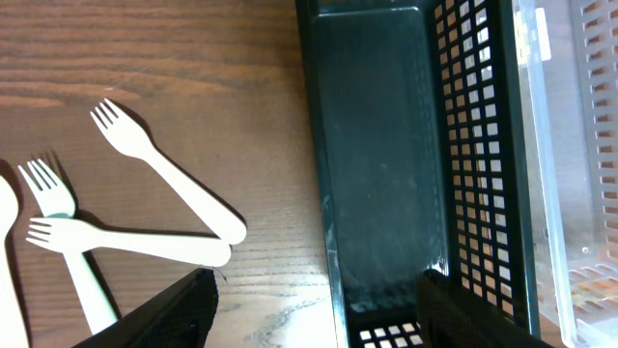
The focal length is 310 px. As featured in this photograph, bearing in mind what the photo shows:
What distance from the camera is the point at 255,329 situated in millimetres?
271

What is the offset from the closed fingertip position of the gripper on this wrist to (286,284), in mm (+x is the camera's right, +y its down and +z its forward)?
(-21, 62, 176)

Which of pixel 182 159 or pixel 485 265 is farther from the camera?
pixel 182 159

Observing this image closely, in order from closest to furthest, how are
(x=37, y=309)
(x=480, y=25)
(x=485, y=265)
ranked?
(x=480, y=25), (x=485, y=265), (x=37, y=309)

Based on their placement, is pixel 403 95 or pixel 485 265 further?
pixel 403 95

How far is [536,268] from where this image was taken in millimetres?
209

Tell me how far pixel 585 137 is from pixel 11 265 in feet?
1.66

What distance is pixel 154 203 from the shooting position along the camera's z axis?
259mm

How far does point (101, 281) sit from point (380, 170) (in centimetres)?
25.2

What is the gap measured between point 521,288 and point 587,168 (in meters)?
0.17

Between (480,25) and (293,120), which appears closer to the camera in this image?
(480,25)

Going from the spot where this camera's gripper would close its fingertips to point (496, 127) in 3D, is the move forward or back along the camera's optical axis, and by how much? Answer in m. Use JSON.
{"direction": "forward", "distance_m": 0.106}

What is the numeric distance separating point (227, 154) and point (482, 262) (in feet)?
0.71

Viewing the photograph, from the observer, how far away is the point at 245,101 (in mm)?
262

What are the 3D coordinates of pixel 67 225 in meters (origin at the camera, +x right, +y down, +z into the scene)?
(-0.196, 0.041, 0.249)

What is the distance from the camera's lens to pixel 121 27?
0.25 metres

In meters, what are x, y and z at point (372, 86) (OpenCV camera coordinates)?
(0.051, -0.074, 0.265)

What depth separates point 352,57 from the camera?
26.3 cm

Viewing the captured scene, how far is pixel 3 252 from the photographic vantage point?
0.25 m

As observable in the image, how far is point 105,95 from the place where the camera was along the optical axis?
9.95 inches

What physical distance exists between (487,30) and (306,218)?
19.0 centimetres

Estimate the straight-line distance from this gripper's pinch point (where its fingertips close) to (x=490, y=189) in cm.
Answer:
17.3

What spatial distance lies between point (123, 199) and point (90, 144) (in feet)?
0.17

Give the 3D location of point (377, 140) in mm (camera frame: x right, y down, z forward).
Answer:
(55, -29, 268)

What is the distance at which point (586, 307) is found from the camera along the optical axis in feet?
0.75

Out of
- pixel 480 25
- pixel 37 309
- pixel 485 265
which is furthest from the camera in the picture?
pixel 37 309

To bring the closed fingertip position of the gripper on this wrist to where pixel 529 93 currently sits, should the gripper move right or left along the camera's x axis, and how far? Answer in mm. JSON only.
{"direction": "right", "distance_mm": 132}
